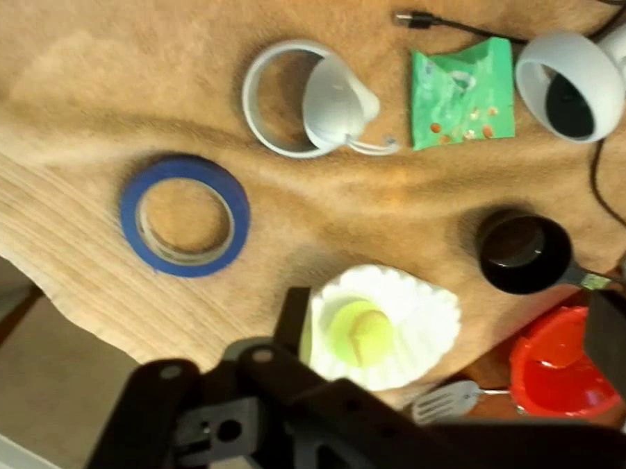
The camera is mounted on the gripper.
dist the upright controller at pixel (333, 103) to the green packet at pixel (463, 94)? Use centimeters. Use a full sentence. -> The distance separating the upright controller at pixel (333, 103) and the green packet at pixel (463, 94) is roughly 13.8 cm.
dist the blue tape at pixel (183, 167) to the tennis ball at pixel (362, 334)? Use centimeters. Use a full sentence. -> The distance separating the blue tape at pixel (183, 167) and the tennis ball at pixel (362, 334) is roughly 21.6 cm.
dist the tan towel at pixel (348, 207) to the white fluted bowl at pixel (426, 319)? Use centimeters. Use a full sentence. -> The distance separating the tan towel at pixel (348, 207) and the white fluted bowl at pixel (426, 319) is roughly 13.5 cm.
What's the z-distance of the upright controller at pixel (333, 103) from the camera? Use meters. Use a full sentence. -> The upright controller at pixel (333, 103) sits 0.331 m from the camera.
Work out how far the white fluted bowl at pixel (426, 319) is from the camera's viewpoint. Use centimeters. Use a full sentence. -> The depth of the white fluted bowl at pixel (426, 319) is 49.9 cm.
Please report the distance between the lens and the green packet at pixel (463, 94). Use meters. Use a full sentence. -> Measured from the camera, the green packet at pixel (463, 94) is 0.416 m away.
